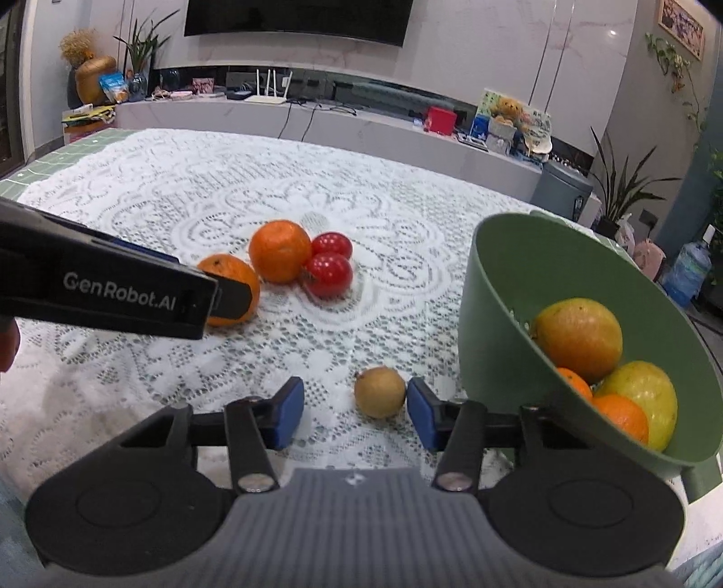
- In the image, to move the green bowl near column 528, row 262 to the small brownish-yellow round fruit near column 380, row 388, is the direction down or up?
- Down.
- To reach the green bowl near column 528, row 262, which way would the small brownish-yellow round fruit near column 380, row 388 need to slide across the image, right or left?
- Right.
- The green bowl near column 528, row 262 doesn't move. Which way, right or left, does the small red fruit near column 327, row 274 need to travel in the image to reach it?
- Right.
- In screen terms, is the small brownish-yellow round fruit near column 380, row 388 up or down from the small red fruit near column 327, row 274?
- Down.
- Is the small red fruit near column 327, row 274 less than 50 millimetres in width?
- Yes.
- The small brownish-yellow round fruit near column 380, row 388 is the goal: which vertical direction on screen gets the orange near column 279, row 248 there?
- Down.
- To get to the green bowl near column 528, row 262 in this view, which way must the orange near column 279, row 248 slide, left or right?
- Right.
